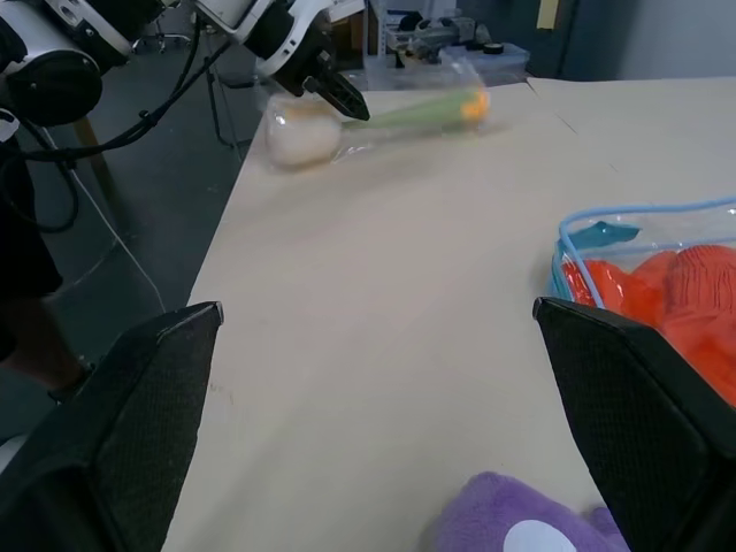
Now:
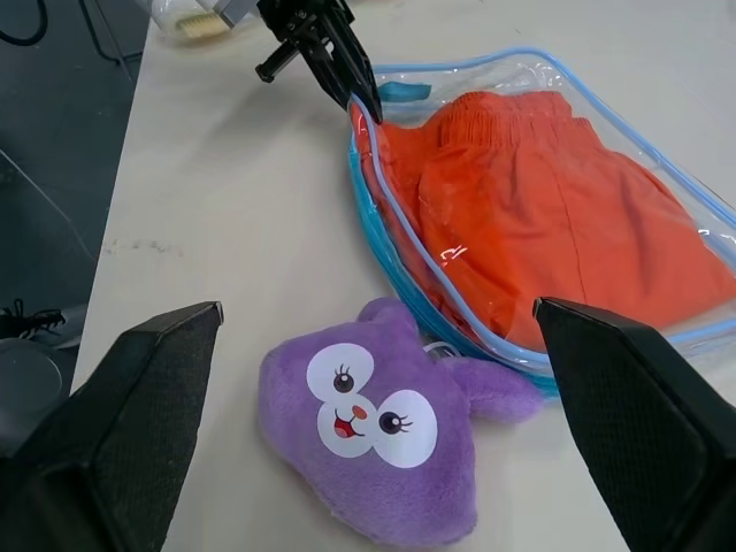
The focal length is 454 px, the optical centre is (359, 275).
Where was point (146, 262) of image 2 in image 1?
[245, 376]
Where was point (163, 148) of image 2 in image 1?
[273, 261]
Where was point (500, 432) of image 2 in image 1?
out of view
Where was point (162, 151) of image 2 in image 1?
[272, 263]
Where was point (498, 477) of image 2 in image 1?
out of view
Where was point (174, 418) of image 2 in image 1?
on the gripper
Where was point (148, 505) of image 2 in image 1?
on the gripper
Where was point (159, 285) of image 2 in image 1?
[254, 402]
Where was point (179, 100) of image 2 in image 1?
[292, 215]
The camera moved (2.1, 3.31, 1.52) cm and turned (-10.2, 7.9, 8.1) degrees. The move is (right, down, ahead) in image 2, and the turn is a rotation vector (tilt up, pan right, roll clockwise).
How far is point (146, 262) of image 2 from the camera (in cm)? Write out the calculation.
In image 1: (245, 376)
Lens distortion: small
Without the rotation = (245, 376) rotated by (10.2, -7.9, -8.1) degrees = (190, 316)
Disparity in y = 316 - 262 = 54 px
Pixels from centre = 316 - 275 = 41 px
Depth = (focal length · move down - pixels from centre · move ahead) / disparity = (454 · 3.31 - 41 · 1.52) / 54 = (1502.74 - 62.32) / 54 = 1440.42 / 54 = 26.7 cm
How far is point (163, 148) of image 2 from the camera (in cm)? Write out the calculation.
In image 1: (273, 261)
Lens distortion: small
Without the rotation = (273, 261) rotated by (10.2, -7.9, -8.1) degrees = (197, 195)
Disparity in y = 195 - 148 = 47 px
Pixels from centre = 195 - 275 = -80 px
Depth = (focal length · move down - pixels from centre · move ahead) / disparity = (454 · 3.31 - (-80) · 1.52) / 47 = (1502.74 - (-121.6)) / 47 = 1624.34 / 47 = 34.6 cm
